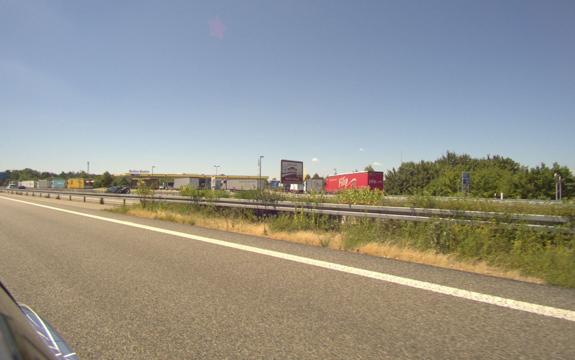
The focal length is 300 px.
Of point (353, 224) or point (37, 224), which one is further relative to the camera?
point (37, 224)

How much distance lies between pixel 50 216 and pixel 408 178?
46469 mm

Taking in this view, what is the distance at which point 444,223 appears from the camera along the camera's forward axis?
666 cm

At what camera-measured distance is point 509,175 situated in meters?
37.7

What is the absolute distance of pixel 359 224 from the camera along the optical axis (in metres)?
8.19

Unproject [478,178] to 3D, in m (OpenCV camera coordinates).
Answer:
(25.10, -0.21, 39.69)

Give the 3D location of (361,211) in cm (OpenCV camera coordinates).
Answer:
(196, 82, 801)

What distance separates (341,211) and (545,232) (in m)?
4.29

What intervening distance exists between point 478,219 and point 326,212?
12.3 ft

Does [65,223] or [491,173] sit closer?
[65,223]

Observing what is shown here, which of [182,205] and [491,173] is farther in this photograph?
[491,173]

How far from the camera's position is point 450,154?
162 ft

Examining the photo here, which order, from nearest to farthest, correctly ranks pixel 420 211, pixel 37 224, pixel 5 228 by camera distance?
pixel 420 211, pixel 5 228, pixel 37 224

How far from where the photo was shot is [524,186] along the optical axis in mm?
36437

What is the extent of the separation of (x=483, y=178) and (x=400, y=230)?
39.5 metres

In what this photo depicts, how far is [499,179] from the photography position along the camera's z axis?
39.7 meters

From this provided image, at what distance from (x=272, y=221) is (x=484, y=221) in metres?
6.27

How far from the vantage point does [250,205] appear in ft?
35.8

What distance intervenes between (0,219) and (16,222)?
2037mm

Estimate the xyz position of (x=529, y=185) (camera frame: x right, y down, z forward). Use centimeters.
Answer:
(2795, 61, 3504)

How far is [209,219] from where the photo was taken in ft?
37.6

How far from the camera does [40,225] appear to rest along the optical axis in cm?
1064

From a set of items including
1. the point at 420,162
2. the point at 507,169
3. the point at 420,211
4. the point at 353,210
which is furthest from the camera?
the point at 420,162
